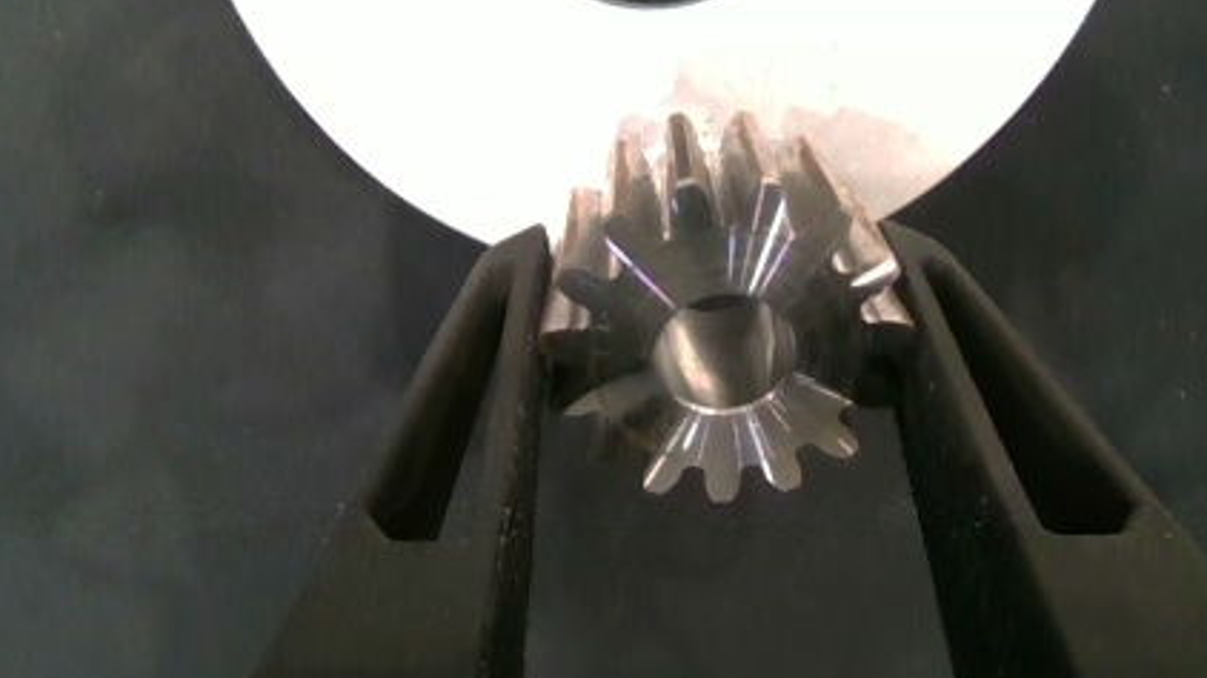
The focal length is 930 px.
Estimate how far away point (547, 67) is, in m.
0.143
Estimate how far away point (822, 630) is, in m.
0.193
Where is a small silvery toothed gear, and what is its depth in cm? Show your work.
Position in the image: (727, 270)
Edges: (604, 192), (857, 445)
Apparent size = √((857 - 604)² + (445 - 192)²) = 358 px
Physical size ≈ 4.2 cm
Depth = focal length · physical size / apparent size = 930 · 4.2 / 358 = 10.9 cm
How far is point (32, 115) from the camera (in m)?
0.160
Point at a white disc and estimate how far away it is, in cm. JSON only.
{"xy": [473, 72], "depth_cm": 14.4}
